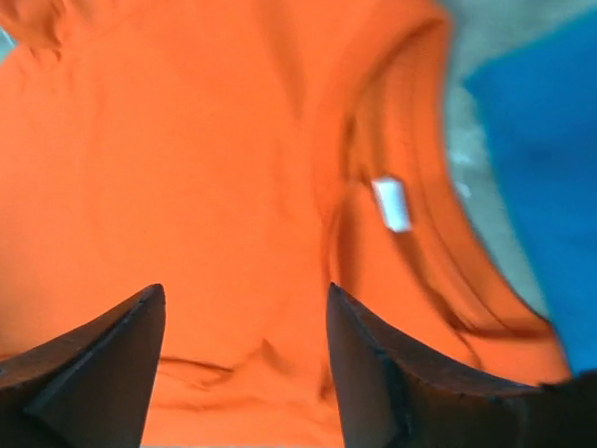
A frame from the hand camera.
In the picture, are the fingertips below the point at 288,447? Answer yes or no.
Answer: no
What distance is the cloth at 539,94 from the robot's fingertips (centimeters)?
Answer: 13.6
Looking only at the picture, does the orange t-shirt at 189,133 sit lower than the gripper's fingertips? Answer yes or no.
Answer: no
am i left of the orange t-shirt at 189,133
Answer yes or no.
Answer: no
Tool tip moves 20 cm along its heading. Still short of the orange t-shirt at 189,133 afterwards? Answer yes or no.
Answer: no
